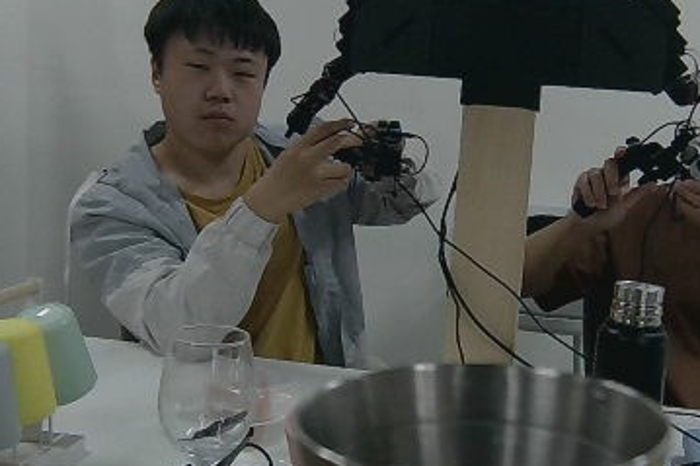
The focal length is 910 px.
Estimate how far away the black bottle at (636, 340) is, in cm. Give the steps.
Real size ≈ 6.5 cm
Edges: (598, 336), (666, 344)
Apparent size = √((666 − 598)² + (344 − 336)²) = 68 px
Depth = focal length × real size ÷ apparent size = 910 × 6.5 ÷ 68 = 87.0 cm
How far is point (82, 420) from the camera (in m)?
1.032
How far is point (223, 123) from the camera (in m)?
1.413
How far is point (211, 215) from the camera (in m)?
1.481
